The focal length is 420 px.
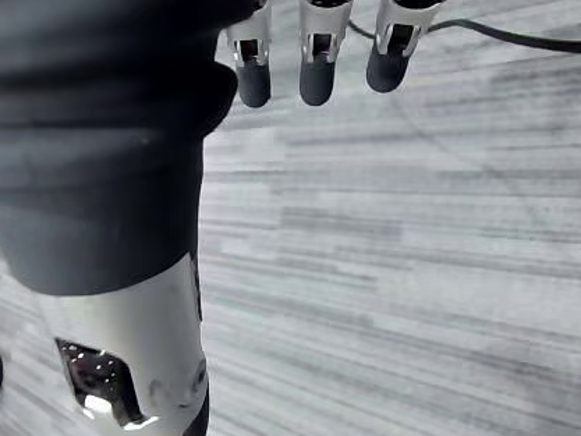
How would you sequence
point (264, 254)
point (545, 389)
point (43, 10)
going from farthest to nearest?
point (264, 254)
point (545, 389)
point (43, 10)

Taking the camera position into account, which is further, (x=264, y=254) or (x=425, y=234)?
(x=264, y=254)

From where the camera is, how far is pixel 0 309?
141.5 cm

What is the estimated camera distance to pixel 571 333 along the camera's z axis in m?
0.56

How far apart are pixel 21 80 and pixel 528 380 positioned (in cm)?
67.0

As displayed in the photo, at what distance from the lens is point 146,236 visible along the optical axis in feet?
0.20

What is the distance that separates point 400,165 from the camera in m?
0.71

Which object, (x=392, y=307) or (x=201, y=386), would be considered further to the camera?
(x=392, y=307)

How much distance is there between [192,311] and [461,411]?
648mm

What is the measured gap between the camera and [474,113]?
64.8 centimetres

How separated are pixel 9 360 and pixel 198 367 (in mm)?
1595

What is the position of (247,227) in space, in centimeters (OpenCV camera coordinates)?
(-9.3, 2.0, 89.4)

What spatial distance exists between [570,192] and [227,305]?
63.6 cm

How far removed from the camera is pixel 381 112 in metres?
0.74

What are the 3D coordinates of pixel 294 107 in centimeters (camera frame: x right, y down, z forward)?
(0.8, -22.7, 85.7)

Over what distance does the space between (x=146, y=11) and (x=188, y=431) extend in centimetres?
8.0

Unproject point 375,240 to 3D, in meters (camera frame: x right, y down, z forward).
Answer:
(0.143, 0.037, 0.721)

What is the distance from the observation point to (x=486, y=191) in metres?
0.63

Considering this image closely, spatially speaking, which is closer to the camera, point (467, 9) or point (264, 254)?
point (467, 9)

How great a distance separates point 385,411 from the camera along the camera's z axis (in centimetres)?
67.7

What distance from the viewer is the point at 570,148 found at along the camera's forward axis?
57.7 centimetres

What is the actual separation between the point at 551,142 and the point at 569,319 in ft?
0.77

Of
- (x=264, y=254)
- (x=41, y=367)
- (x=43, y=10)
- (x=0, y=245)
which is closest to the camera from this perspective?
(x=43, y=10)
